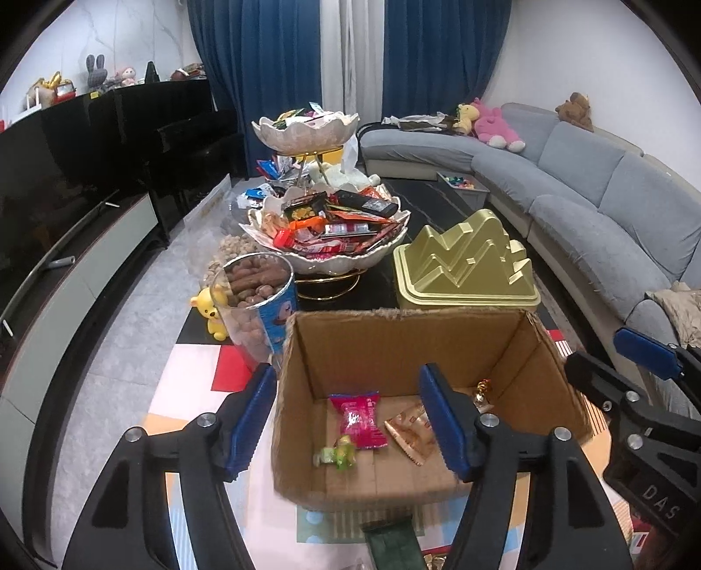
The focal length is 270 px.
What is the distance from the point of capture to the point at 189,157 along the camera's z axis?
139.6cm

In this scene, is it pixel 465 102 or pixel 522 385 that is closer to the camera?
pixel 522 385

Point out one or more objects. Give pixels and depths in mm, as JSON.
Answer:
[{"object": "gold mountain-shaped tin", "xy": [469, 272], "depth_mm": 297}]

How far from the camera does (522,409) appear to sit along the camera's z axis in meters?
0.228

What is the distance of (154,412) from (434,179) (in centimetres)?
190.0

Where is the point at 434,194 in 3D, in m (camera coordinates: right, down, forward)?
(0.288, -0.345, 0.817)

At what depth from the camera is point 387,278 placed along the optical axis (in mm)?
498

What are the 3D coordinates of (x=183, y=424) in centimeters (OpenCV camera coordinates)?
(-22.1, 16.9, 28.5)

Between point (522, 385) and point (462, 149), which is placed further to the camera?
point (462, 149)

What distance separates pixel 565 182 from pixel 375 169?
132.2 centimetres

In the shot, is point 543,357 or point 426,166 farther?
point 426,166

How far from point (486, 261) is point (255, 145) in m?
2.451

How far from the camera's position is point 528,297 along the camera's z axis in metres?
0.303

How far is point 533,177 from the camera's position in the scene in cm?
109.5

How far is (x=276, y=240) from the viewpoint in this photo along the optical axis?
1.283 feet

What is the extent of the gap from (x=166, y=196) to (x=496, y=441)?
1.913 meters

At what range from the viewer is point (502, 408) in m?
0.265

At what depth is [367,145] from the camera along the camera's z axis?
1588 mm
